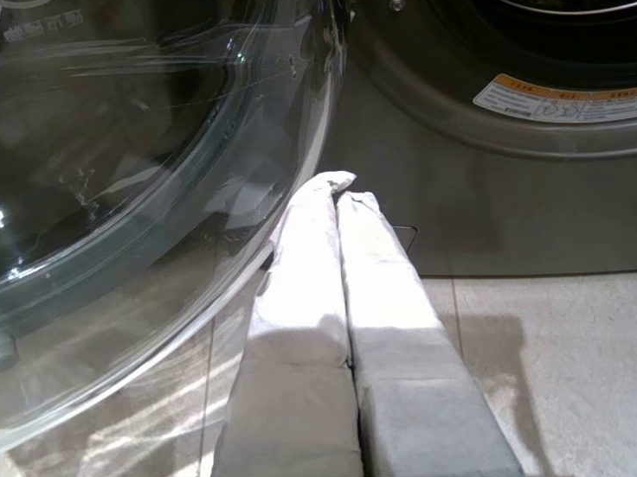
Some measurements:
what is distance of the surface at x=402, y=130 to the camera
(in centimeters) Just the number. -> 53.0
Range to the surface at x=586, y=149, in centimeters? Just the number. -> 57.3
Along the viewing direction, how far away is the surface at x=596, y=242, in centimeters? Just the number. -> 74.1
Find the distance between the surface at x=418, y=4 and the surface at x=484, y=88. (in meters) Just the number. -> 0.119
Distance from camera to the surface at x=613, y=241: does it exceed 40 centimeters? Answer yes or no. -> Yes
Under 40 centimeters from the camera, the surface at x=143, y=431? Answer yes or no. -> No
